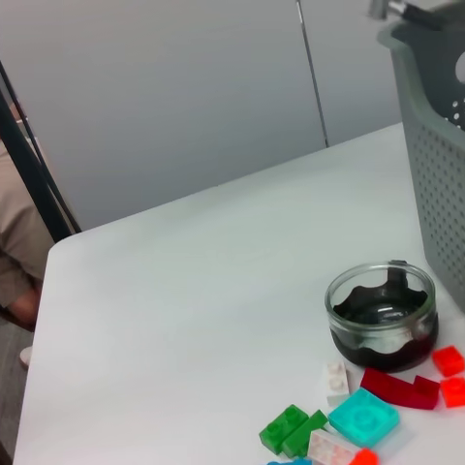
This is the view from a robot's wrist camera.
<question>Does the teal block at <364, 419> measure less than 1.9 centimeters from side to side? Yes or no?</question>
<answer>no</answer>
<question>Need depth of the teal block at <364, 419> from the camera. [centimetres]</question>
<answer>36.7 centimeters</answer>
